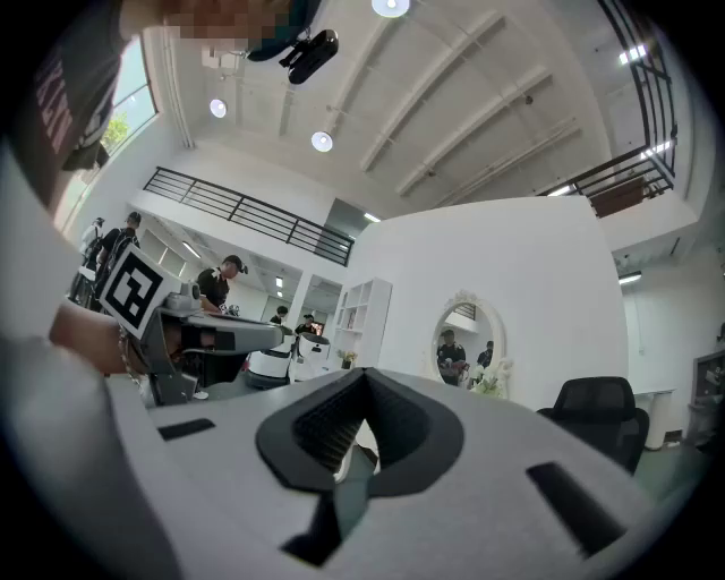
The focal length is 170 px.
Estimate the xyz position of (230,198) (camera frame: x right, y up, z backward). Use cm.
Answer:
(-330.5, 218.5, -333.1)

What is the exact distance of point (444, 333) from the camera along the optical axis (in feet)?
3.85

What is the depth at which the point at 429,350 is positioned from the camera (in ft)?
3.91

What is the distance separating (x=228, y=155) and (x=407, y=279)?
249.56 inches

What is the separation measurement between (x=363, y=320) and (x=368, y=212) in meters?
3.98

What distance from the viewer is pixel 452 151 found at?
3276 mm

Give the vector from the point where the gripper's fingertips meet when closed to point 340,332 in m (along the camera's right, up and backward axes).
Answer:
(-0.332, -0.617, -2.327)

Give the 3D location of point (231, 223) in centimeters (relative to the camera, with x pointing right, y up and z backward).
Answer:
(-319.3, 152.5, -339.5)

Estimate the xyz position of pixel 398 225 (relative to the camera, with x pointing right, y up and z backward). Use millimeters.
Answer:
(530, 933, -2511)

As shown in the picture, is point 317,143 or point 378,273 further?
point 317,143

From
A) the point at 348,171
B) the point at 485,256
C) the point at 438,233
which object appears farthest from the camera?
the point at 348,171

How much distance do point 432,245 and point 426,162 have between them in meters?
3.75

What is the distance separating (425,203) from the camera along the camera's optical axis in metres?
5.04

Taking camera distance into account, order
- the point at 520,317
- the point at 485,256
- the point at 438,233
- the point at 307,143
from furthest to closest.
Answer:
the point at 307,143 → the point at 438,233 → the point at 485,256 → the point at 520,317

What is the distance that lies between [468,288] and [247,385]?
10.730ft

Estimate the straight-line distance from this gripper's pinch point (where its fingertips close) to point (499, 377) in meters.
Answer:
1.01

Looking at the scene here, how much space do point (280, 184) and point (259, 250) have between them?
2.21 m

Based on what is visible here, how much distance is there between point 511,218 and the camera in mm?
905

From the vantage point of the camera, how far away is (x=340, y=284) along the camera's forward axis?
4.28 meters

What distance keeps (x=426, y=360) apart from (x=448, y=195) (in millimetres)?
5048

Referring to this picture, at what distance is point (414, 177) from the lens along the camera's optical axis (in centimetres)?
429.6

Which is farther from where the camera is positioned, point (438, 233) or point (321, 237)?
point (321, 237)

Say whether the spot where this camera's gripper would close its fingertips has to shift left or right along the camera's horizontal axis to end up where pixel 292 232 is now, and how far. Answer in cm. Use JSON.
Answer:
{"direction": "left", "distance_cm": 177.7}

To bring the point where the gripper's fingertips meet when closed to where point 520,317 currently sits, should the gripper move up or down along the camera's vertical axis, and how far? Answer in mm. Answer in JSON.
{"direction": "down", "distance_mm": 112}

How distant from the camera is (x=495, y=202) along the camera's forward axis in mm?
1059

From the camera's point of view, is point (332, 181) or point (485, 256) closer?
point (485, 256)

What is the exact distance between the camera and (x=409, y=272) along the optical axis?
1.83 meters
